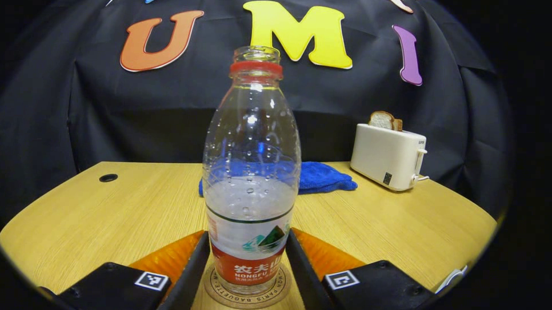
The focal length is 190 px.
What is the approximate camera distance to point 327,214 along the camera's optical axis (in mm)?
270

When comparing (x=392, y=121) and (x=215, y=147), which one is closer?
(x=215, y=147)

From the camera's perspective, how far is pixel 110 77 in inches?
13.89

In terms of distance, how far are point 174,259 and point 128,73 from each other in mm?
602

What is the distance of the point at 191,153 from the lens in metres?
0.491

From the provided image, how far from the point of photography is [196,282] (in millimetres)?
78

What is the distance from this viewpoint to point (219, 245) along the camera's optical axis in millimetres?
98

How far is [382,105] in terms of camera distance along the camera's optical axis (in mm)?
572

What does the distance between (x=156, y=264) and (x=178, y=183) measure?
31.0 centimetres

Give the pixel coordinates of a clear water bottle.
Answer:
[251, 178]

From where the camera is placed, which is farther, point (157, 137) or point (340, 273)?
point (157, 137)

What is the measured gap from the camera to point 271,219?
9.2cm

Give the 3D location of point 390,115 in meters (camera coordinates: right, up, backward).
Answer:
(0.313, 0.123, -0.416)

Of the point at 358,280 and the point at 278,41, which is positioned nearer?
the point at 358,280

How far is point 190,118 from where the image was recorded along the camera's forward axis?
452mm

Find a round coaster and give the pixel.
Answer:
(249, 301)

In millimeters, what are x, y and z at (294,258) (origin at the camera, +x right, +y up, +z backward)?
(15, -80, -106)

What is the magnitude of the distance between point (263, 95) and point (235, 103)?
0.015 meters

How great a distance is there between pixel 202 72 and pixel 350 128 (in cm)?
49.3
